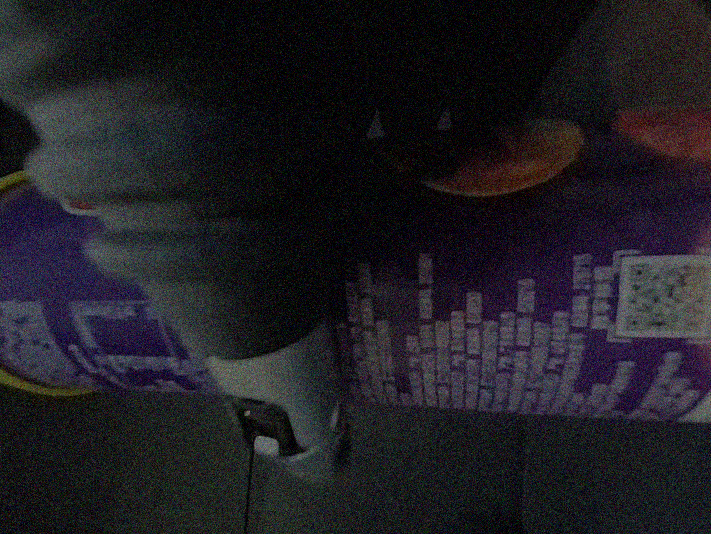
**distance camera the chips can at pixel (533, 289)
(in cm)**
6.5cm

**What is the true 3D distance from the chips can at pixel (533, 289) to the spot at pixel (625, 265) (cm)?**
1.7cm

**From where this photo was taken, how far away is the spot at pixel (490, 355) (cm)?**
6.9cm

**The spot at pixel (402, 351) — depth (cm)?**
7.3cm

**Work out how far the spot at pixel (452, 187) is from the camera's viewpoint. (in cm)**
7.2cm

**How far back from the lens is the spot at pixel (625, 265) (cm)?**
6.3cm

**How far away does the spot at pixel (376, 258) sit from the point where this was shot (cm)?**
7.0cm

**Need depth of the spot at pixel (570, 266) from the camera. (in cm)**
6.4cm

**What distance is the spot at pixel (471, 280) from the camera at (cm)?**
6.6cm

